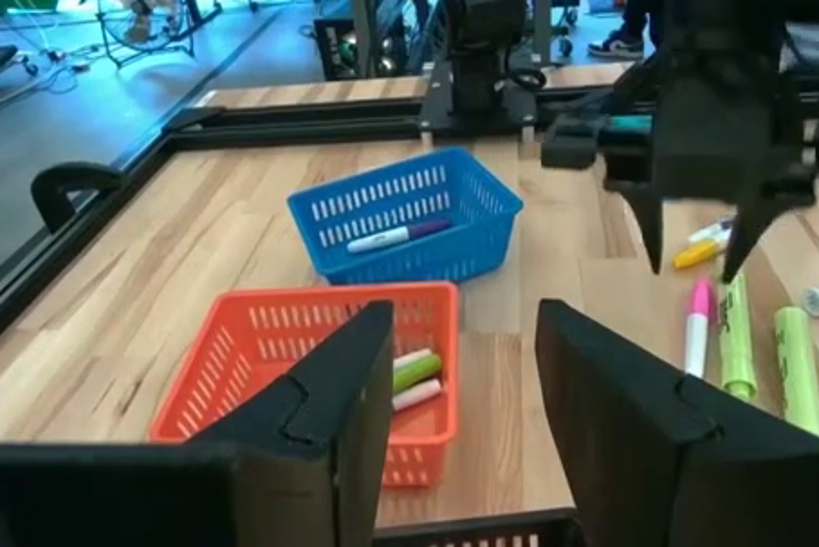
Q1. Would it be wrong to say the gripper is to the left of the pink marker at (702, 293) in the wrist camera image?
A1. No

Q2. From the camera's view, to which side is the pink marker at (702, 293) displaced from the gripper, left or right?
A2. Right

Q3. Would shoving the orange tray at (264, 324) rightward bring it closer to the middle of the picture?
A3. Yes

